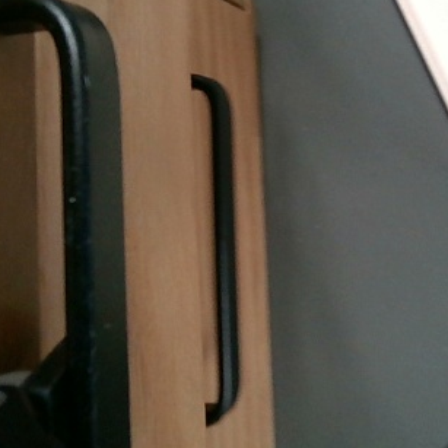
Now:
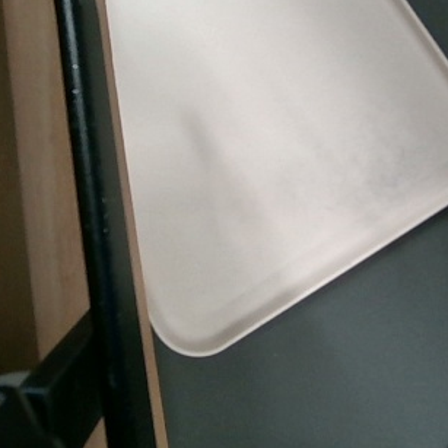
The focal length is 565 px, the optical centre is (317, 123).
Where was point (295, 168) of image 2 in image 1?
out of view
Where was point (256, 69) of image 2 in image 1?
out of view
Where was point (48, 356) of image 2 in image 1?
on the gripper
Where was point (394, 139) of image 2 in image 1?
out of view
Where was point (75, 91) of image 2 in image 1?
moved
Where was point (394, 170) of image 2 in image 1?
out of view
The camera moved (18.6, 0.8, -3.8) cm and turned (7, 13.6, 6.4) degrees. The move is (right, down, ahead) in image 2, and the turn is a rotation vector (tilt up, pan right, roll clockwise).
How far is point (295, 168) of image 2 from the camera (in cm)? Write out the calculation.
Same point in image 1: out of view, so can't triangulate
Depth by eye ≈ 40.8 cm
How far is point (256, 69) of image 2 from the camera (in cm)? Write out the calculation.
Same point in image 1: out of view, so can't triangulate
Depth by eye ≈ 42.0 cm
